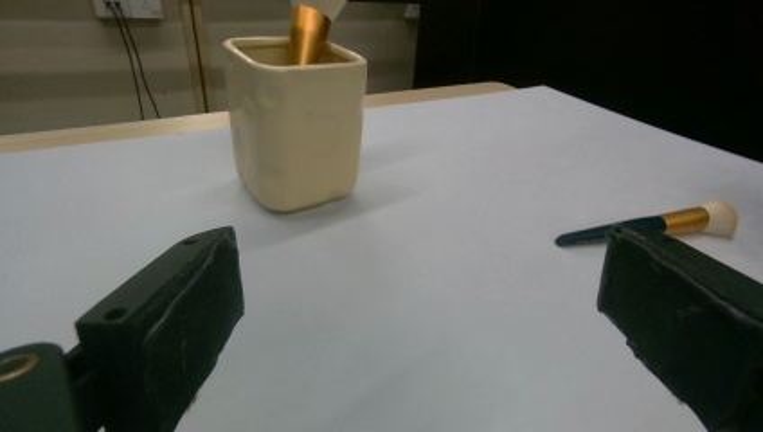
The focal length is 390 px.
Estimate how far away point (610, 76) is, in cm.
104.5
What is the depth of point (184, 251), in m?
0.08
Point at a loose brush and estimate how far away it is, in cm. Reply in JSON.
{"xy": [664, 222], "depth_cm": 31.5}
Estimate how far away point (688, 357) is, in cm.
6.8
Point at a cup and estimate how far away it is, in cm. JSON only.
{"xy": [296, 123], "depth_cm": 25.1}
